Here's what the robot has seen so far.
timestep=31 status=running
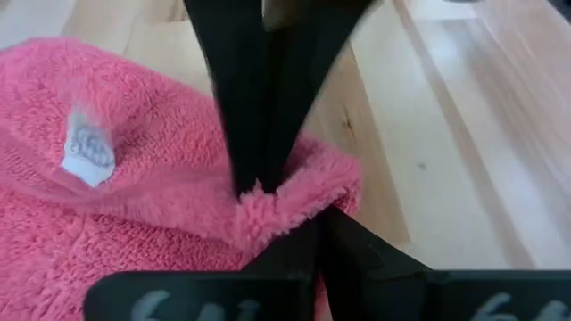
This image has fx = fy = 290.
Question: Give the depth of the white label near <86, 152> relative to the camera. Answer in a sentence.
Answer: It's 11.6 cm away.

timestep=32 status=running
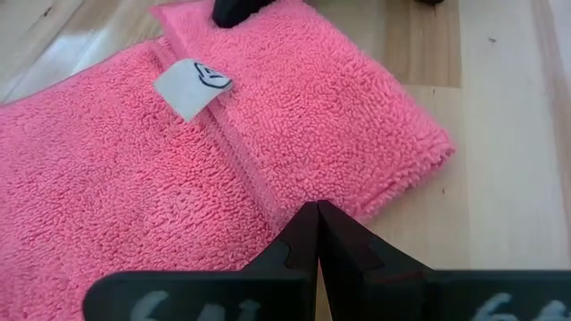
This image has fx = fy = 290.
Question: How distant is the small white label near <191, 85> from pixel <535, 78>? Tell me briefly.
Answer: Roughly 15.8 cm.

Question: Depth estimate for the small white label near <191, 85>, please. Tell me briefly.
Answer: 13.3 cm or so.

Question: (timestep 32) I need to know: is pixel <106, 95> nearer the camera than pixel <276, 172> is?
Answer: no

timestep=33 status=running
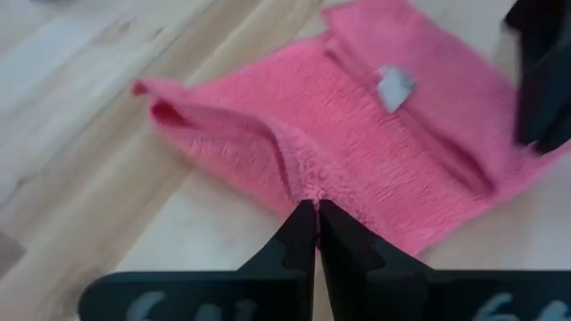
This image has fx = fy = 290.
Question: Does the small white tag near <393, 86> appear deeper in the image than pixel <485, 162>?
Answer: yes

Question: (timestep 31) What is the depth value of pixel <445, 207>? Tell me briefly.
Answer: Approximately 11.2 cm.

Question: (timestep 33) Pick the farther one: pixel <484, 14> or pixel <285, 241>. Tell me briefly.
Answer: pixel <484, 14>

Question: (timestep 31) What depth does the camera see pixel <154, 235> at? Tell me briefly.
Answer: Approximately 10.5 cm.

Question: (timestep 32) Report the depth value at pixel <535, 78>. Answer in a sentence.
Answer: That's 13.1 cm.

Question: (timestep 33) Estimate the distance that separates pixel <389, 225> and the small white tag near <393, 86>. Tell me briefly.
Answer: 9.0 cm or so.

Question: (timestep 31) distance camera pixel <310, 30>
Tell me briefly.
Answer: 6.6 cm, roughly.

